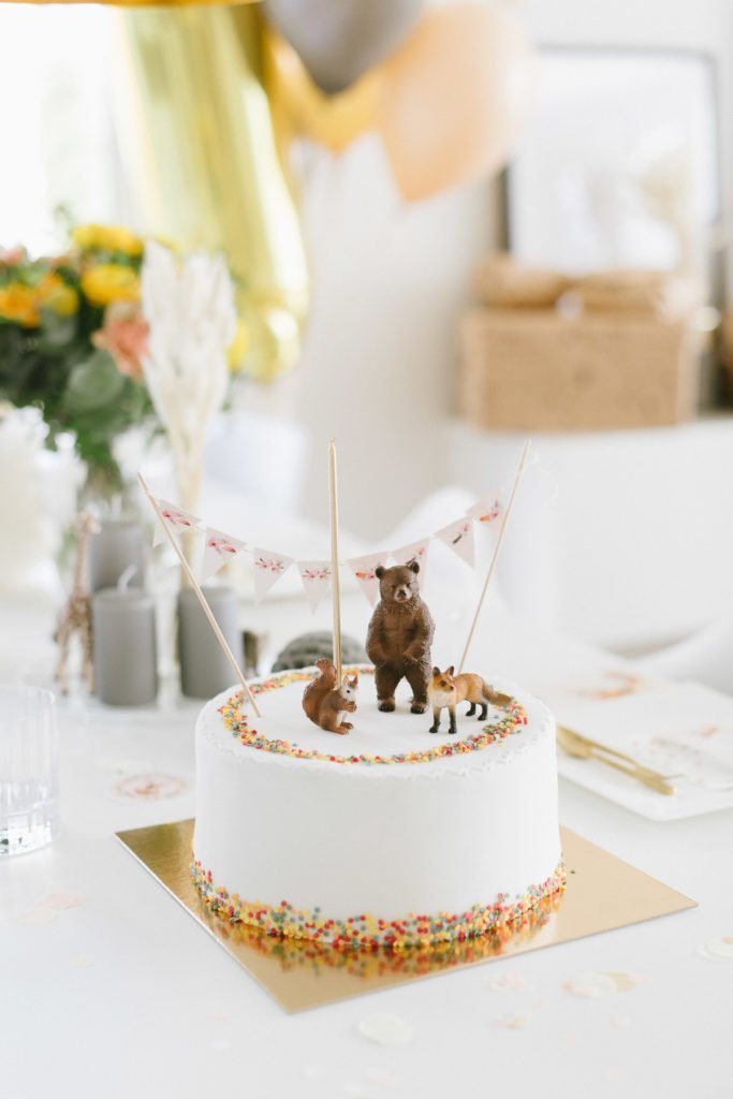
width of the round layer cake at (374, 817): 0.20 m
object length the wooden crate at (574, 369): 0.41 m
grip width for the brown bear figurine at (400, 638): 0.04 m
